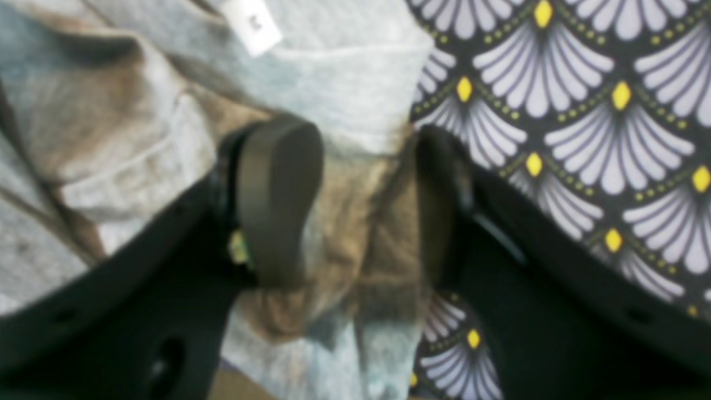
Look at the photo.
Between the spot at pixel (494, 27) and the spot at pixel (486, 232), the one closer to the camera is the spot at pixel (486, 232).
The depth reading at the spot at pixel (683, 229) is 0.105 meters.
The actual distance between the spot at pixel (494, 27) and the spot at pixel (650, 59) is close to 0.038 meters.
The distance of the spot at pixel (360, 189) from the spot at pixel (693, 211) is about 0.088 meters.
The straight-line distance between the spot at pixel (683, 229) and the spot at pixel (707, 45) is 0.047 meters.
